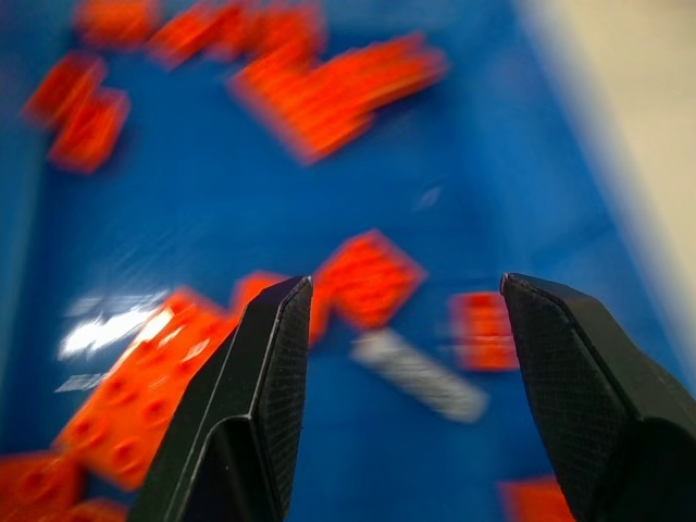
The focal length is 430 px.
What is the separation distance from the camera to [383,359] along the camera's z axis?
16.9cm

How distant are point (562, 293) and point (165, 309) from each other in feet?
0.434

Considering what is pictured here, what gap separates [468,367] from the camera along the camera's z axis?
6.90 inches

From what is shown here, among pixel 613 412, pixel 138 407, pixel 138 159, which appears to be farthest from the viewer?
pixel 138 159

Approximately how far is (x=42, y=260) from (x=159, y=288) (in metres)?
0.046

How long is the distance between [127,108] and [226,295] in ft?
0.353

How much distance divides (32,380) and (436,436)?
145mm

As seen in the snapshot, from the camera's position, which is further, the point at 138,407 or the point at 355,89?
the point at 355,89

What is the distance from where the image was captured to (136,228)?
17.8 cm

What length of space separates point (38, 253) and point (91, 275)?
0.023 meters

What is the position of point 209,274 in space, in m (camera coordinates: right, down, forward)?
(-0.054, 0.006, 0.174)

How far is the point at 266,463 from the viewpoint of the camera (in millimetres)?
64

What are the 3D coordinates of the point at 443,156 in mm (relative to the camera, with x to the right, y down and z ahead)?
(52, -54, 223)

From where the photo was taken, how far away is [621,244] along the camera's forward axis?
0.449 ft

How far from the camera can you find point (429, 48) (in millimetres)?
246

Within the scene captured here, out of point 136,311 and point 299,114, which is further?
point 299,114

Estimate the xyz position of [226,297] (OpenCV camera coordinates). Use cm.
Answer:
(-4.6, 1.5, 17.1)

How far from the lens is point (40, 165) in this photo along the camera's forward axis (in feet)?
0.588

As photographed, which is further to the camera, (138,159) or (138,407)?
(138,159)

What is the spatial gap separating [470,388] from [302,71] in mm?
175

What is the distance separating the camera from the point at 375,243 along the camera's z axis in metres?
0.194

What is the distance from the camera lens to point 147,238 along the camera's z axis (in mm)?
177

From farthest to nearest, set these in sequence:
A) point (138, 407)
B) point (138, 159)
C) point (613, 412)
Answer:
point (138, 159) > point (138, 407) > point (613, 412)
